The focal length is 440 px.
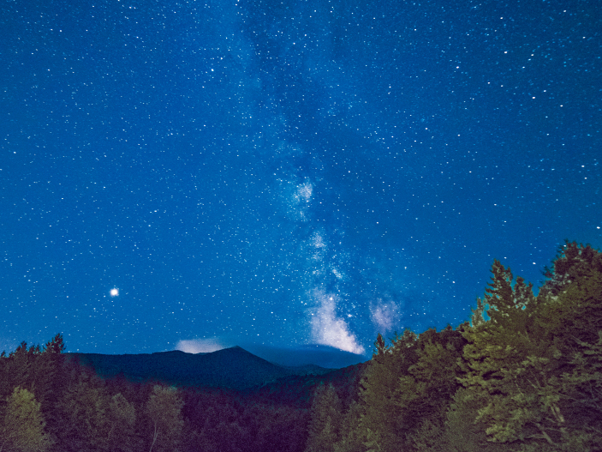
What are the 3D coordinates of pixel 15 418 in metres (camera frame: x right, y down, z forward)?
(-31.79, 21.37, 45.90)

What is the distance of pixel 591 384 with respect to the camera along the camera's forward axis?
89.4 feet

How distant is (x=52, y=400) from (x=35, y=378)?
17.1 ft

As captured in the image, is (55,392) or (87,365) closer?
(55,392)

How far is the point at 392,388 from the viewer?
165ft

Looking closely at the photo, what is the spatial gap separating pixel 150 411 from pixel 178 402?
15.4ft

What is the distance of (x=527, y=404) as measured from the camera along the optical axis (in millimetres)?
28058

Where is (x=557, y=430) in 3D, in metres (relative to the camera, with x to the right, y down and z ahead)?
(15.72, 12.67, 28.54)

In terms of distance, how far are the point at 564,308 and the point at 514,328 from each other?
386 centimetres

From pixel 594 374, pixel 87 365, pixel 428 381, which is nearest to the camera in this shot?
pixel 594 374

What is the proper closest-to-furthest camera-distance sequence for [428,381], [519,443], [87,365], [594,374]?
1. [594,374]
2. [519,443]
3. [428,381]
4. [87,365]

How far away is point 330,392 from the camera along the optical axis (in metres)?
71.0

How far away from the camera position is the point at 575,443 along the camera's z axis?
26377 mm

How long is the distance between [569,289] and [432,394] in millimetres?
20236

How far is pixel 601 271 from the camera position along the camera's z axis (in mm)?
30957

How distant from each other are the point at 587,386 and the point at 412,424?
74.1 ft

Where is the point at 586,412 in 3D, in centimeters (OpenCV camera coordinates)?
(1726, 1144, 2828)

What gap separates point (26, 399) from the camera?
4668 centimetres

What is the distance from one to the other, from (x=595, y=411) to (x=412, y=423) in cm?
2127

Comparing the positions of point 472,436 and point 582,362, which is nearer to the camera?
point 582,362

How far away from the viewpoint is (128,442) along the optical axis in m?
63.4

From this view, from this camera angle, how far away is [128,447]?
63253 mm

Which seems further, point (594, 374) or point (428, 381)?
point (428, 381)
